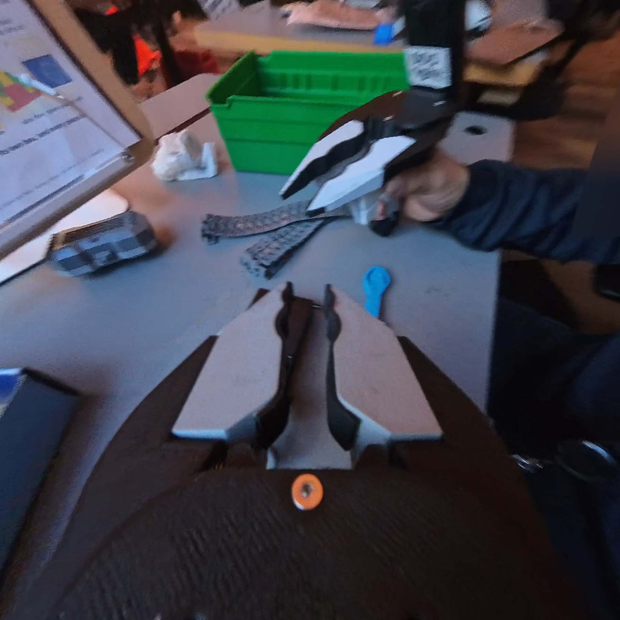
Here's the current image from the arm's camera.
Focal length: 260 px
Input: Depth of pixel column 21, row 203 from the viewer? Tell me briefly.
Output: The distance between the lens and pixel column 21, row 203 is 24.6 centimeters.
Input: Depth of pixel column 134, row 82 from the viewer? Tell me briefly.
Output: The distance between the lens and pixel column 134, row 82 is 205.1 centimeters.
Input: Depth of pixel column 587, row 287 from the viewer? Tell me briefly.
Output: The distance between the lens and pixel column 587, row 287 is 110.8 centimeters.
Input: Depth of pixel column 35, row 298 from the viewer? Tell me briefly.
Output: The distance between the lens and pixel column 35, row 298 is 28.5 centimeters.
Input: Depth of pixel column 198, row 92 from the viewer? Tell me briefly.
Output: The distance between the lens and pixel column 198, row 92 is 61.7 centimeters.
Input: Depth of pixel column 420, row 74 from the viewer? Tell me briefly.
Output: The distance between the lens and pixel column 420, row 74 is 22.3 centimeters.
